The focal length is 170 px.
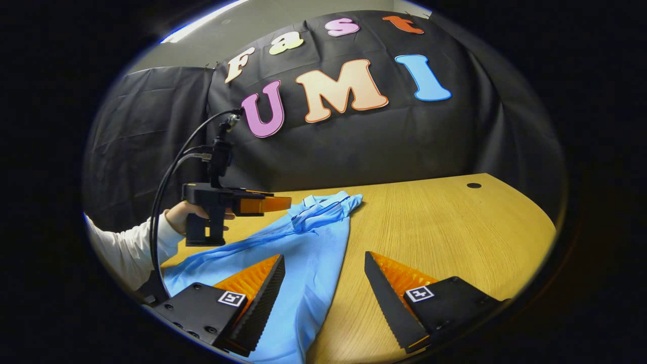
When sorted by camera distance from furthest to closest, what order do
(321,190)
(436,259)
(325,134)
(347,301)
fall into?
(321,190) → (325,134) → (436,259) → (347,301)

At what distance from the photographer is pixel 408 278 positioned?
8.3 centimetres

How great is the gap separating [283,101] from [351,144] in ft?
1.298

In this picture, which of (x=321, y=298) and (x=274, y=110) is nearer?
(x=321, y=298)

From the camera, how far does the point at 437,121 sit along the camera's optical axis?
0.449 m

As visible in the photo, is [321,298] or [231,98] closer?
[321,298]

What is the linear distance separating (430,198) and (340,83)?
593mm

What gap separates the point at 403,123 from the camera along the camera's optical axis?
0.514 meters

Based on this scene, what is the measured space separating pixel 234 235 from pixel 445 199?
600 mm

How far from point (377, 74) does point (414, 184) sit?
1.714 feet

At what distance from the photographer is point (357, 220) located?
0.369m

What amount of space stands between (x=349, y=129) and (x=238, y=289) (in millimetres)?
648

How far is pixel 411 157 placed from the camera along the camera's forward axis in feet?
1.808

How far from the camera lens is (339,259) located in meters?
0.235

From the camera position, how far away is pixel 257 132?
736mm

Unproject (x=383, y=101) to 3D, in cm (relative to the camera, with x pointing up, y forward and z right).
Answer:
(37.4, 51.4, 23.3)

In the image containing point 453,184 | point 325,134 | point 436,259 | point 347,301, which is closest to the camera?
point 347,301

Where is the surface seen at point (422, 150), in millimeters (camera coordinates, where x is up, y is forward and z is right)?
(158, 521, 383)

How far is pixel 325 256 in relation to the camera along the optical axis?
0.250 m

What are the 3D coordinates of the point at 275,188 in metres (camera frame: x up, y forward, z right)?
(-0.010, 0.847, -0.257)

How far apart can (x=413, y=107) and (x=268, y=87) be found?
0.671 m

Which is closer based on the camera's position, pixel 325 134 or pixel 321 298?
pixel 321 298

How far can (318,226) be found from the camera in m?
0.361
